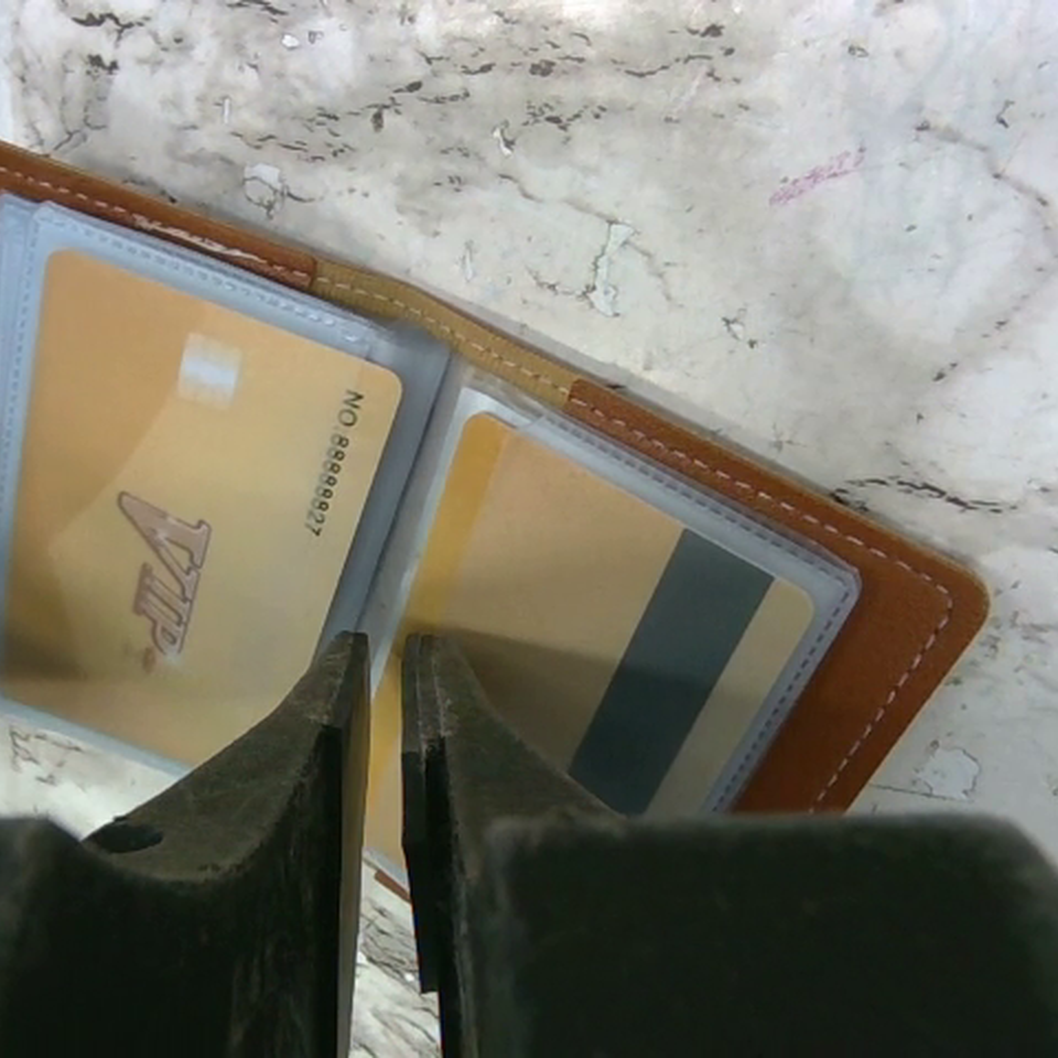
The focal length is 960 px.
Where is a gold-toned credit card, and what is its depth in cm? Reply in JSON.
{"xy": [210, 424], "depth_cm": 14.5}
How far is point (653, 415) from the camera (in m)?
0.127
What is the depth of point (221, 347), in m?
0.139
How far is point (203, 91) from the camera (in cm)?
15.1
